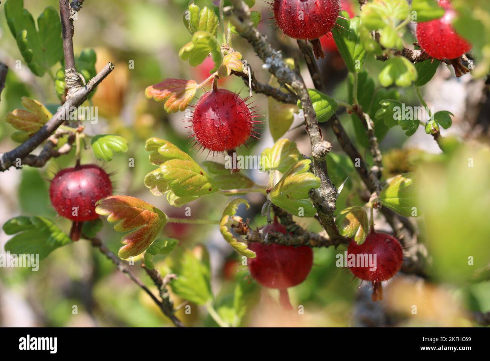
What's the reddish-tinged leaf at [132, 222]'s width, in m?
0.013 m
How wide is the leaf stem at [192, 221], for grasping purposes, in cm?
0.1 cm
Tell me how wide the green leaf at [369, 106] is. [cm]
1.2 cm
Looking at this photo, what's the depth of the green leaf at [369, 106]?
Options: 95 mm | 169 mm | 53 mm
169 mm
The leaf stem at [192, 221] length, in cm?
1.1 cm
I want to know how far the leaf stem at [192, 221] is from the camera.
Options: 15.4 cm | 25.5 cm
15.4 cm
